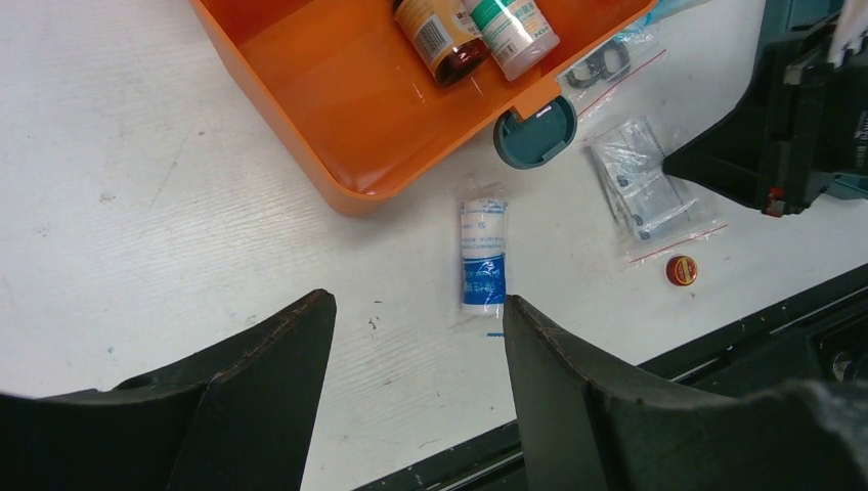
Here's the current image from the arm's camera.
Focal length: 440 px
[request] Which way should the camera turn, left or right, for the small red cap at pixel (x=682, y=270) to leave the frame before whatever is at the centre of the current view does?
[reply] left
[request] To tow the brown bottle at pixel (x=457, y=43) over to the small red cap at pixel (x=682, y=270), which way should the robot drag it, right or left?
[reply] right
